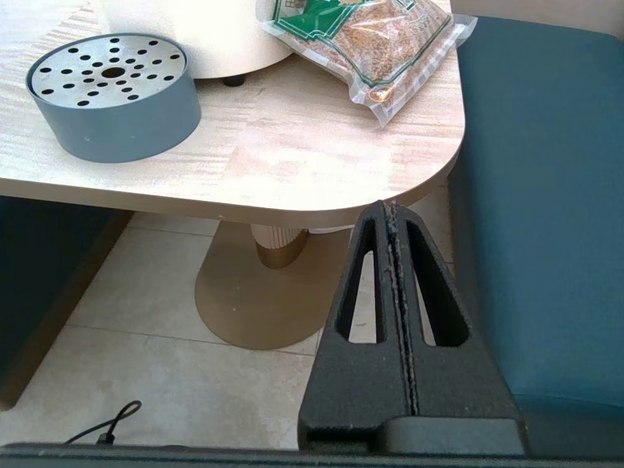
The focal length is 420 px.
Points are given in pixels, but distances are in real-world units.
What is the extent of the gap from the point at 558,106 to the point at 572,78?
144 mm

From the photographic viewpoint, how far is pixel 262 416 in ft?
2.902

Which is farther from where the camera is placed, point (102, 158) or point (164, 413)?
point (164, 413)

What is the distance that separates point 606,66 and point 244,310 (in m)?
1.097

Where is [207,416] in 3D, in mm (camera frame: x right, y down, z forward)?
(-216, 381, 889)

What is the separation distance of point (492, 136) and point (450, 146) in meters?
0.548

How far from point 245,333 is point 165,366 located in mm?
193

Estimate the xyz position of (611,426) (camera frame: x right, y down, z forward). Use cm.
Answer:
(39.5, 25.4, 51.4)

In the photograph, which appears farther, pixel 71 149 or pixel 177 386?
pixel 177 386

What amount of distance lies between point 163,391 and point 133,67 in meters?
0.763

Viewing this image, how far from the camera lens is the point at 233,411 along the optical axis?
89.4 centimetres

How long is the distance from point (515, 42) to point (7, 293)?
1303 mm

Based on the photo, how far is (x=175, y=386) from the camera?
0.933 meters

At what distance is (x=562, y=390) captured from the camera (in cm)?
49.6

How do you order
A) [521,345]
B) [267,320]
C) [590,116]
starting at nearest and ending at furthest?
[521,345], [590,116], [267,320]

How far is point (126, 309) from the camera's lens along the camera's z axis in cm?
105.8

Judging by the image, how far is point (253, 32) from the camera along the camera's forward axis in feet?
1.275

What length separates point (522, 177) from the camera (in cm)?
73.5

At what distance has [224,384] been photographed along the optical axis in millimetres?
931

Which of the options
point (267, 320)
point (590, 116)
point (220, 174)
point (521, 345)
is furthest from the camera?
point (267, 320)

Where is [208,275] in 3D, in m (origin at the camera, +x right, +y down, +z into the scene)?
(-0.279, 0.114, 1.165)

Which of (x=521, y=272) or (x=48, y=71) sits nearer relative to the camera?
(x=48, y=71)

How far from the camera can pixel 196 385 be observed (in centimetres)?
93.2
